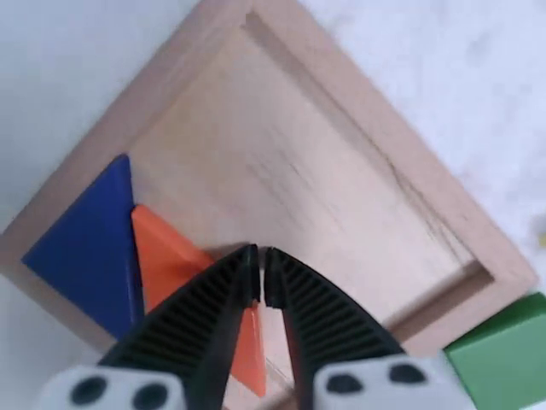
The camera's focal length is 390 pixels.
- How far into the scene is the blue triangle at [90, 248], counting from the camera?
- I'd say 12.9 cm.
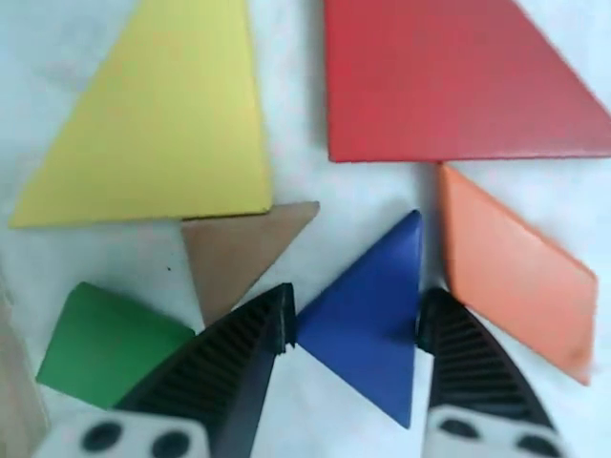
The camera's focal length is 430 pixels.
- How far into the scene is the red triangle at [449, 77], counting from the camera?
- I'd say 9.0 cm.
